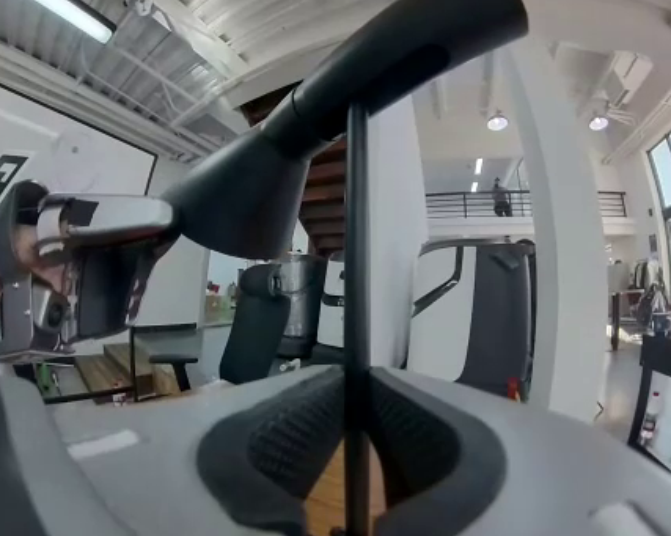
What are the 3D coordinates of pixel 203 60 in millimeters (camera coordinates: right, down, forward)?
(-1233, -1813, 1549)

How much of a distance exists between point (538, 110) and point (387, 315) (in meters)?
1.338

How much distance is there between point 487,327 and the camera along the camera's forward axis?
42.37 inches

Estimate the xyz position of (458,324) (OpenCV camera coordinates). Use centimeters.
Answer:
(64.7, 31.1, 115.7)

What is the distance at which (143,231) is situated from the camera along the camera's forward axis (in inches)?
5.77

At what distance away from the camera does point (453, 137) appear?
18.024 feet

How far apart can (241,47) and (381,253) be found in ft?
6.662

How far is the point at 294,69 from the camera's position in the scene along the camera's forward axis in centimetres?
145.5

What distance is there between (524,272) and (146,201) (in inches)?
55.91

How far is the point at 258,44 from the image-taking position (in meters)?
1.429

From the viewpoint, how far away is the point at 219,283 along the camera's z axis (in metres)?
3.655

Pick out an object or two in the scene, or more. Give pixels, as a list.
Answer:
- stem (357, 323)

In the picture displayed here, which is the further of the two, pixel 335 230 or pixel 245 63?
pixel 335 230

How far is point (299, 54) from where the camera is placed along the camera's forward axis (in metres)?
1.308

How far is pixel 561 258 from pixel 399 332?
133.8 cm

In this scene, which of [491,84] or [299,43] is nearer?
[299,43]

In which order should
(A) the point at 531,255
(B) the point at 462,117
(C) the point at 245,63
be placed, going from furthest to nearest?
(B) the point at 462,117 → (C) the point at 245,63 → (A) the point at 531,255

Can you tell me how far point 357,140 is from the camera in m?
0.107
